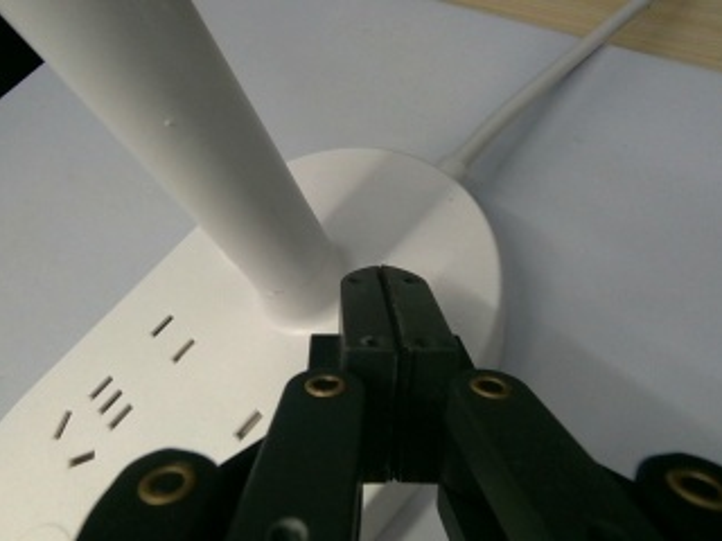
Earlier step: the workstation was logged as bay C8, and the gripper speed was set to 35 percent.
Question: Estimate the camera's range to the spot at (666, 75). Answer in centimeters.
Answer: 17.6 cm.

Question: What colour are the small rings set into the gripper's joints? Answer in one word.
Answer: Gold

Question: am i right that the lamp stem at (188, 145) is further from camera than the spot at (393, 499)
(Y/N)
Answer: N.

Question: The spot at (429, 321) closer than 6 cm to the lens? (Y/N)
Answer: N.

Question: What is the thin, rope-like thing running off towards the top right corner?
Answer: A power cord

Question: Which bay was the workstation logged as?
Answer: The workstation was logged as bay C8.

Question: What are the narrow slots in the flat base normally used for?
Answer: Plugging in electrical devices

